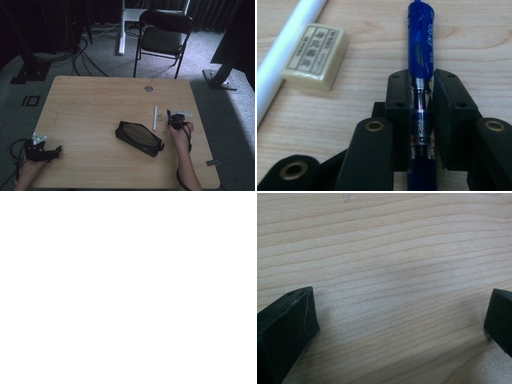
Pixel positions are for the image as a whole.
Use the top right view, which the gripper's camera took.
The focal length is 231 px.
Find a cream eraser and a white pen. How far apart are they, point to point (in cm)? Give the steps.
Cream eraser: at (315, 55), depth ~ 11.3 cm
White pen: at (263, 81), depth ~ 10.9 cm
Offset in the image plane ~ 2.7 cm
Depth offset = 11.3 - 10.9 = 0.4 cm
Total distance = sqrt(offset in the image plane**2 + depth offset**2) = sqrt(2.7**2 + 0.4**2) = 2.7 cm
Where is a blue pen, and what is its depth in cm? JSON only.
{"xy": [421, 53], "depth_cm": 9.9}
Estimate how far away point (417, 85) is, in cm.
9.5
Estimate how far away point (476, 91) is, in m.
0.116
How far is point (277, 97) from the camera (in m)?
0.117
